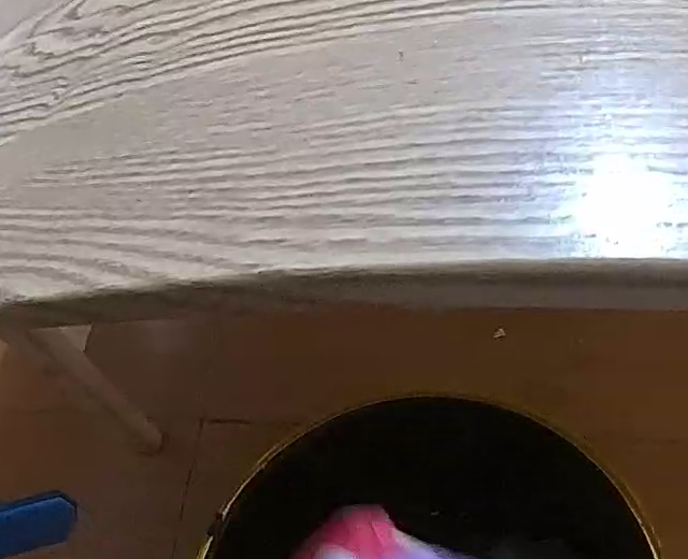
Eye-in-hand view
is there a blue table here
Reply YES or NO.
NO.

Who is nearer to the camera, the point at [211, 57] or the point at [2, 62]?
The point at [211, 57].

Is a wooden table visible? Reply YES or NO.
YES.

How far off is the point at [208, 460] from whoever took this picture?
Approximately 650 mm.

